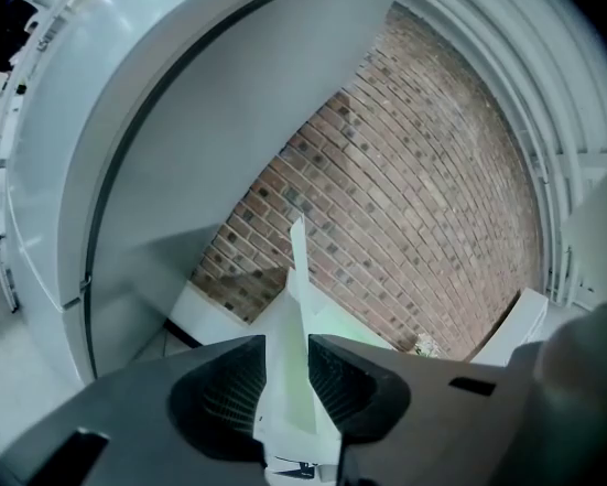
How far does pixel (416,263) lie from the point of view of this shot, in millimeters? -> 729 mm
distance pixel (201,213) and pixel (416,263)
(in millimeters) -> 901 mm
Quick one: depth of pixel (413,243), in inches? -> 27.8 in
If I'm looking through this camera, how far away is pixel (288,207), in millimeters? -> 647 mm
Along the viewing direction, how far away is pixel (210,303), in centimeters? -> 67.8 cm
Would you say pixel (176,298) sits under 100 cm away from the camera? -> yep
